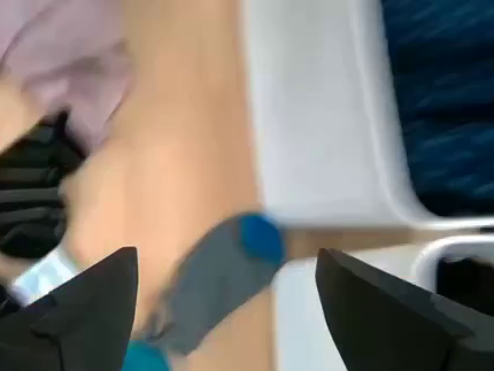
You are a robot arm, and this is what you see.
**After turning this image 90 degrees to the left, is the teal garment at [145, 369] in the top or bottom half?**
bottom

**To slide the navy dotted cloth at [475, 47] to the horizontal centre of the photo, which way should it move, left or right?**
left

